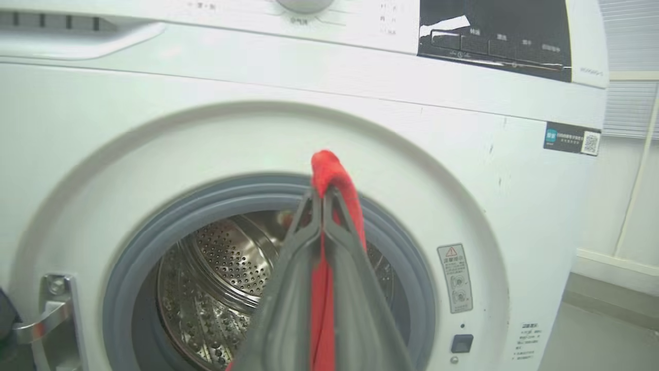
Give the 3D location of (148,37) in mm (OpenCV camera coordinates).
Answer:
(-130, -101, 178)

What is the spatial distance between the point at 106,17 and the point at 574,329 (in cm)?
162.2

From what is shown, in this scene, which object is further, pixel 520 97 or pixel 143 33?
pixel 520 97

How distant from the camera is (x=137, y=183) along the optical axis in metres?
0.207

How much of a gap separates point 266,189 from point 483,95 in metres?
0.201

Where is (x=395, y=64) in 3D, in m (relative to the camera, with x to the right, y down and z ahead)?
(0.054, -0.090, 0.200)

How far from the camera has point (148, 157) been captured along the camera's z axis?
0.671 feet

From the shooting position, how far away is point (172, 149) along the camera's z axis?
205 millimetres

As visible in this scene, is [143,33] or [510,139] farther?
[510,139]

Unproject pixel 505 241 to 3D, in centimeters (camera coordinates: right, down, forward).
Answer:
(16.7, 6.1, 23.3)

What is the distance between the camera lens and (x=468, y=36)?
20.6 centimetres

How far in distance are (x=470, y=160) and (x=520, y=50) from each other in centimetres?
10.5

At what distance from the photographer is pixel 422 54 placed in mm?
202

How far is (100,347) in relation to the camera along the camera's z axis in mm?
226

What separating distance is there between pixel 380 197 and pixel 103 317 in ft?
0.913

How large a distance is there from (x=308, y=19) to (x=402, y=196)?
0.545 feet

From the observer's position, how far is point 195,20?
180mm

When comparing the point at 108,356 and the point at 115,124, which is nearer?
the point at 115,124

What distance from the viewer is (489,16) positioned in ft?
0.687

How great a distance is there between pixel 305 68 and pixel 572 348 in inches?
54.11

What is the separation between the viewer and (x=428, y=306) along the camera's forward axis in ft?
0.837
